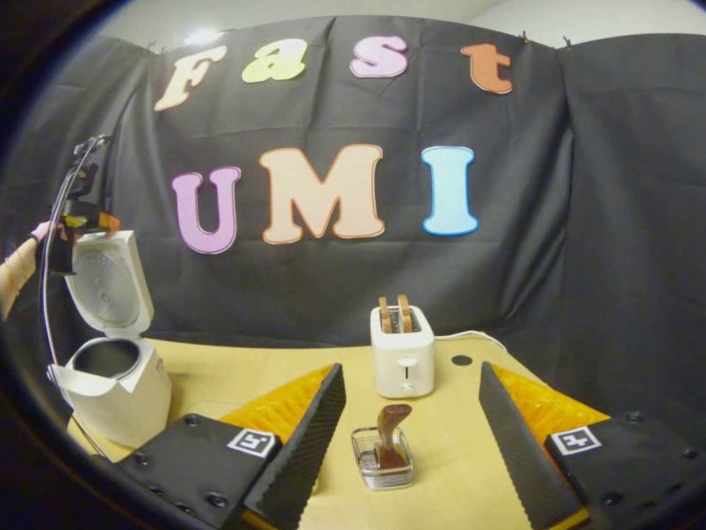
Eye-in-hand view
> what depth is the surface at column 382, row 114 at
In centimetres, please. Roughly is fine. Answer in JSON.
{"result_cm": 76}
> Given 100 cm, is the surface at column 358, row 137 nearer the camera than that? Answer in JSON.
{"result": true}
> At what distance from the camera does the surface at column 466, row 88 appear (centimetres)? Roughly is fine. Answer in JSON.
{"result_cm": 73}
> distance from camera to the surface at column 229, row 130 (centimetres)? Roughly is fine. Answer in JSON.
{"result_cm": 78}
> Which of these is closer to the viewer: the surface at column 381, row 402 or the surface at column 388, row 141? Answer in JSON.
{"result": "surface at column 381, row 402"}
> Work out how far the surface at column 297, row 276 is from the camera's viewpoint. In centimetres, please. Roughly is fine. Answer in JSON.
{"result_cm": 86}
